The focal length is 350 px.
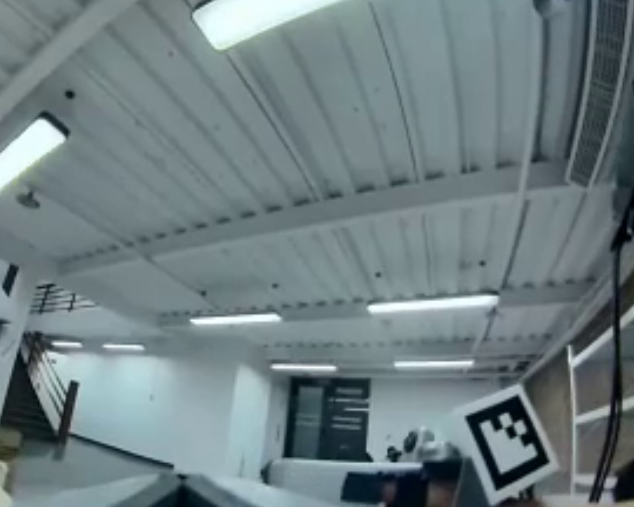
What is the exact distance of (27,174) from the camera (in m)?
2.220

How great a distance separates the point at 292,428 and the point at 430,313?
3.230 m

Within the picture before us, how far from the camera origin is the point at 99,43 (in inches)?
57.16

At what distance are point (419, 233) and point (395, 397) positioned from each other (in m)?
4.069

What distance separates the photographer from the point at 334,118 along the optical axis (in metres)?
2.070

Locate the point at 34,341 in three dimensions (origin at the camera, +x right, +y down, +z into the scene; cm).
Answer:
(-515.4, 158.5, 499.5)

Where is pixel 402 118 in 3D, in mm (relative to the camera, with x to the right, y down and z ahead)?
(503, -754, 2073)

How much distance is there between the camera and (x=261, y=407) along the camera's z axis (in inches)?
215.47

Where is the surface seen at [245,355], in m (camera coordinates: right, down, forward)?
(-1.057, 1.589, 5.306)

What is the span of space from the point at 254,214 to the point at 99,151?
4.246 feet

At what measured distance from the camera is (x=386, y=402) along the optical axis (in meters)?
6.129

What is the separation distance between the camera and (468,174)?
2.441m

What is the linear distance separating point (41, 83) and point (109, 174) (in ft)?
2.936

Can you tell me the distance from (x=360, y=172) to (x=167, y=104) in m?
1.304

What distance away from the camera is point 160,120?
1970 millimetres

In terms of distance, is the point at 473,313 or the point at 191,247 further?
the point at 473,313

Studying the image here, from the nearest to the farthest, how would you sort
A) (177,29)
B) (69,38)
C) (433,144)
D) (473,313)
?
(69,38) → (177,29) → (433,144) → (473,313)

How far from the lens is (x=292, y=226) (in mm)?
2715

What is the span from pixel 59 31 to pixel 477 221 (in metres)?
3.020

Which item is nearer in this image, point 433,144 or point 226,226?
point 433,144

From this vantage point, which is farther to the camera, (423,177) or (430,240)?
(430,240)

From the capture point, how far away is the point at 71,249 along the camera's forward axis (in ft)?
11.044

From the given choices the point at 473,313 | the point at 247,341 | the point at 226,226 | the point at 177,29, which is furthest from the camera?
the point at 247,341
